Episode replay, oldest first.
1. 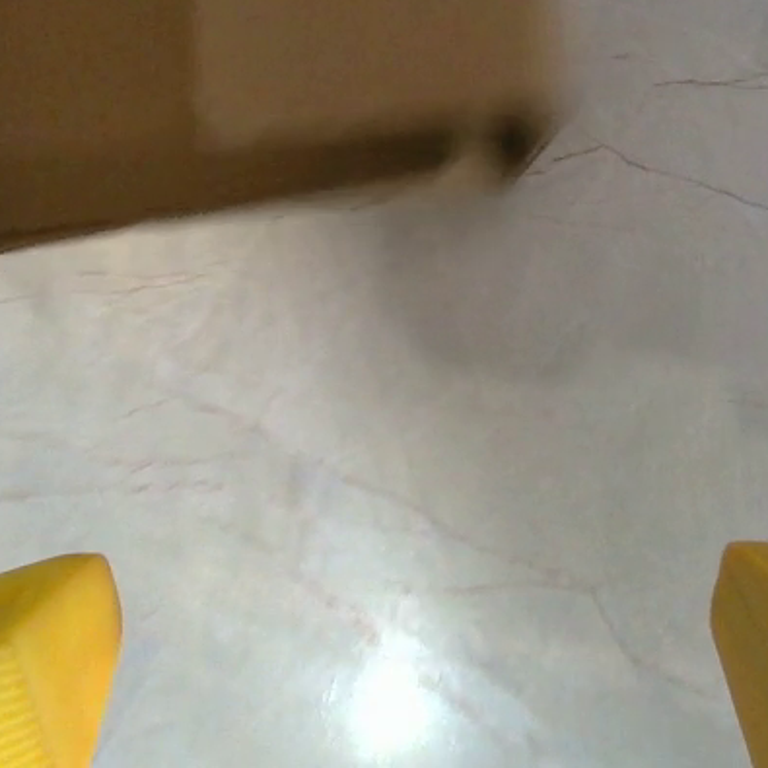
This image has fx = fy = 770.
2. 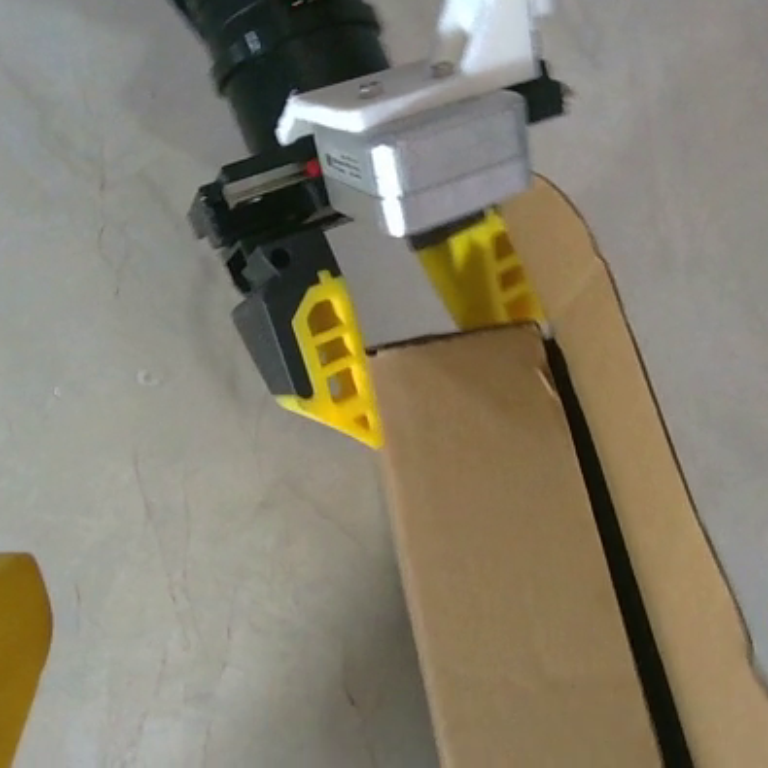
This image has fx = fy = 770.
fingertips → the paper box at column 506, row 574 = 10 centimetres.
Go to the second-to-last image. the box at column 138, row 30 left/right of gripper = Left.
